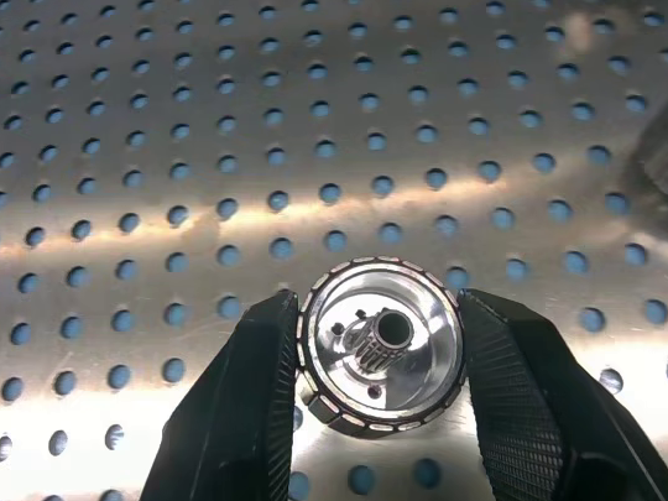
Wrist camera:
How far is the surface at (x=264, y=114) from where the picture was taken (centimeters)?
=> 18.0 centimeters
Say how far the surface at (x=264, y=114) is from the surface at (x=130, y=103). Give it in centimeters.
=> 5.4 centimeters
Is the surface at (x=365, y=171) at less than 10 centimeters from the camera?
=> no
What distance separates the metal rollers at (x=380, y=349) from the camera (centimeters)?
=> 10.4 centimeters
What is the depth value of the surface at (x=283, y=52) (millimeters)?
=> 190 millimeters
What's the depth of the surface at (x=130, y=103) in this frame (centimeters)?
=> 18.7 centimeters
